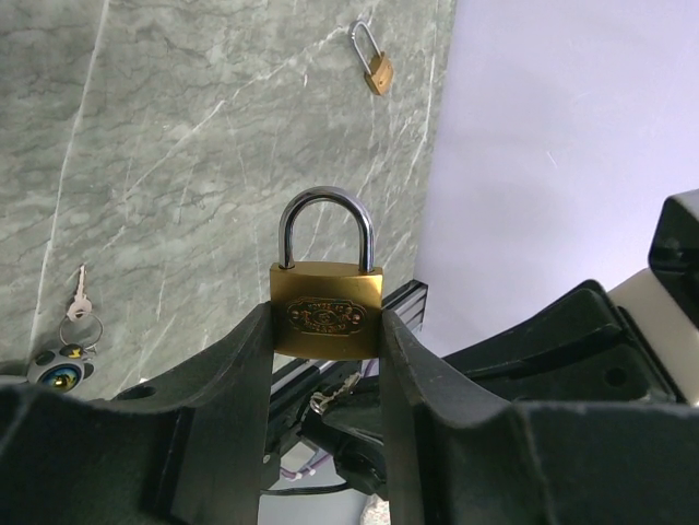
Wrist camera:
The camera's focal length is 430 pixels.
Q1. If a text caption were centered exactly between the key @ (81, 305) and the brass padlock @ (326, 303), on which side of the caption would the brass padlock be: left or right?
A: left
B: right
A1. B

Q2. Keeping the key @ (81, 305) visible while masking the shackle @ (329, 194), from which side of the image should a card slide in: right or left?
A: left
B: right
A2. B

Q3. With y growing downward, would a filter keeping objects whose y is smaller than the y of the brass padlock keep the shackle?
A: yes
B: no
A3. A

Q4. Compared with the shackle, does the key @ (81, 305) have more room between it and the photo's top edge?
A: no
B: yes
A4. B

